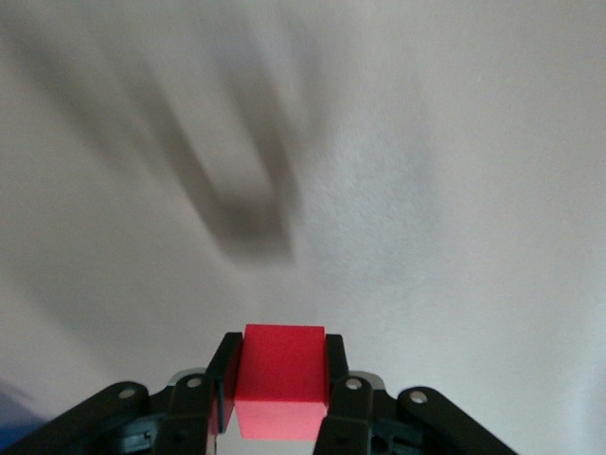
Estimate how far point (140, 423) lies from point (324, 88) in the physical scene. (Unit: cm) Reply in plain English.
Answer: I get 13.8 cm.
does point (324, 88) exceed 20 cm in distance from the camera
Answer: no
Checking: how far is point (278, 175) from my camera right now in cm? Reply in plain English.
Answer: I'd estimate 17.7 cm.
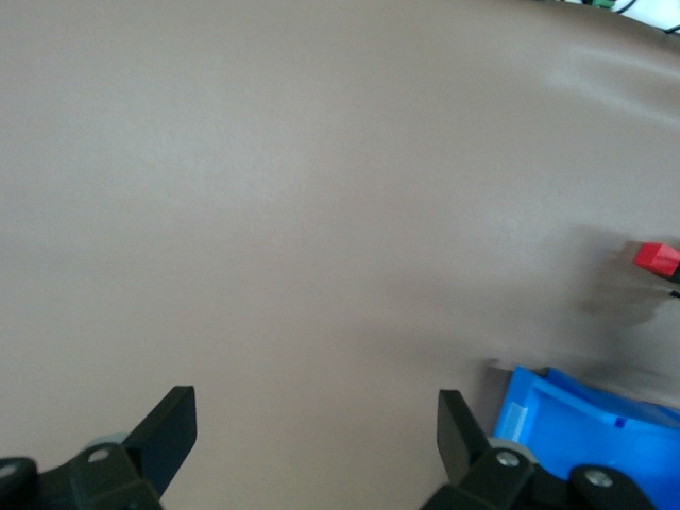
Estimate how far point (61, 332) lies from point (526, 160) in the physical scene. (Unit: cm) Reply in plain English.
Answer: I get 72.3 cm.
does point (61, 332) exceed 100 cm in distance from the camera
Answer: no
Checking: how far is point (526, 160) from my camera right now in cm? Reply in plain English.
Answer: I'd estimate 58.8 cm.
